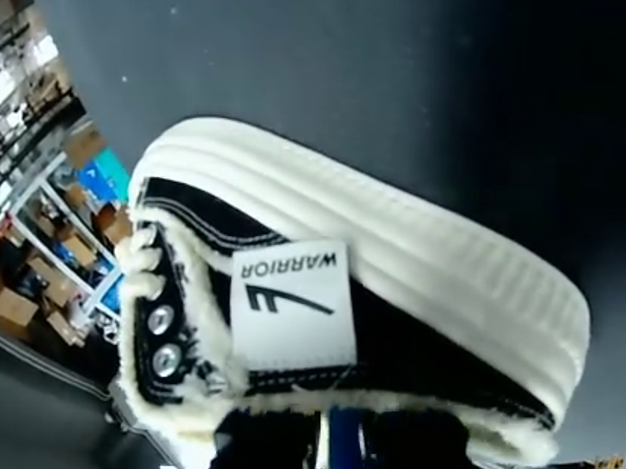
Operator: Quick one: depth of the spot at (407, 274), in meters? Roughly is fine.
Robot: 0.08 meters
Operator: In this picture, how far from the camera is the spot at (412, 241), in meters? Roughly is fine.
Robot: 0.09 meters
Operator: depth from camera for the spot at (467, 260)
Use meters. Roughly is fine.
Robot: 0.08 meters
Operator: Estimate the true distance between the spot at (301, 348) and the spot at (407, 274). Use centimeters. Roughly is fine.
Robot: 4 centimeters
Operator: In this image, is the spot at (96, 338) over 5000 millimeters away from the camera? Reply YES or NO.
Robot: NO
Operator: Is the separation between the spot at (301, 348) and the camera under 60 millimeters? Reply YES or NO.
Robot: NO
